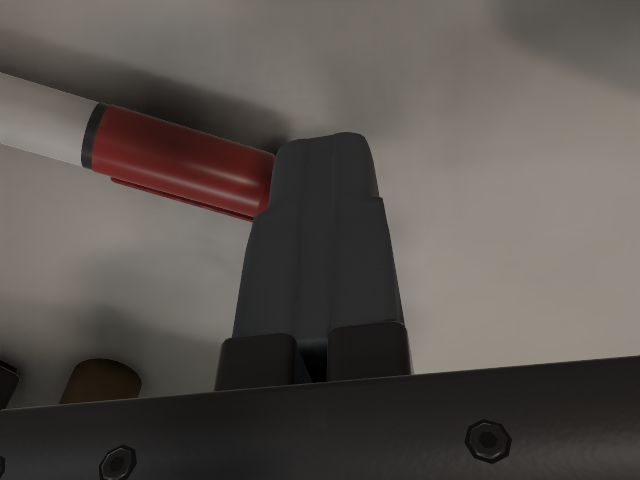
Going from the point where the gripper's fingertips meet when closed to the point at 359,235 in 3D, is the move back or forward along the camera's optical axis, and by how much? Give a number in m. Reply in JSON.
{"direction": "back", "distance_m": 0.037}

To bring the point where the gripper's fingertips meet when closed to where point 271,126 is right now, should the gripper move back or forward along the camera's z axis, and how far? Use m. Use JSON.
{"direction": "forward", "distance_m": 0.019}

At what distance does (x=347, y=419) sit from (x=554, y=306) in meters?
0.150

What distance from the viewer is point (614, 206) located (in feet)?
0.543

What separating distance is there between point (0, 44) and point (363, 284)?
0.114 metres

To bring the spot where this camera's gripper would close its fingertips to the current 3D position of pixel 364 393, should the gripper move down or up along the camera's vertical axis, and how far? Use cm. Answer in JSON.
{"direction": "down", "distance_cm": 2.8}

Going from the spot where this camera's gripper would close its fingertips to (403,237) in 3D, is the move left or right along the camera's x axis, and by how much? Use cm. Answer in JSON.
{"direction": "right", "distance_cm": 2.2}

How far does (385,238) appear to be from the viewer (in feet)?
0.304

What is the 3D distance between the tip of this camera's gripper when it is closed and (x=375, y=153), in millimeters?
31

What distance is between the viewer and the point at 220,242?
17.6 centimetres

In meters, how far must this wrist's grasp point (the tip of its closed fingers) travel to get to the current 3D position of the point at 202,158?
0.036

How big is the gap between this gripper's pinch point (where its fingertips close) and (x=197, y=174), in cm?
3.6

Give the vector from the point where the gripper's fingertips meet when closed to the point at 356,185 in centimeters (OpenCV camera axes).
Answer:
(0.3, -0.1, -2.8)

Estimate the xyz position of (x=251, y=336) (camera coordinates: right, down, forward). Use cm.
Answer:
(-1.0, 1.4, 8.2)

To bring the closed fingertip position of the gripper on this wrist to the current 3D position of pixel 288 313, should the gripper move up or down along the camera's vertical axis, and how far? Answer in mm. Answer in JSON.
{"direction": "down", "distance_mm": 21}

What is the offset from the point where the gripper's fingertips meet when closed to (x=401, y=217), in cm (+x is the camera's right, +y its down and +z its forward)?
(2.1, 0.3, 3.8)

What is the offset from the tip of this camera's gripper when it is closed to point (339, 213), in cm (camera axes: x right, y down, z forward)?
(0.0, 0.5, -3.3)

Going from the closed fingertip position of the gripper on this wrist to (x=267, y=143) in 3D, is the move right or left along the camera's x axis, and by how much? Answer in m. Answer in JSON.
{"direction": "left", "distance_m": 0.018}

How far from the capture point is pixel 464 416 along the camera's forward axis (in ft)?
0.203

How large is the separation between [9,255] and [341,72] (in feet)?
0.405
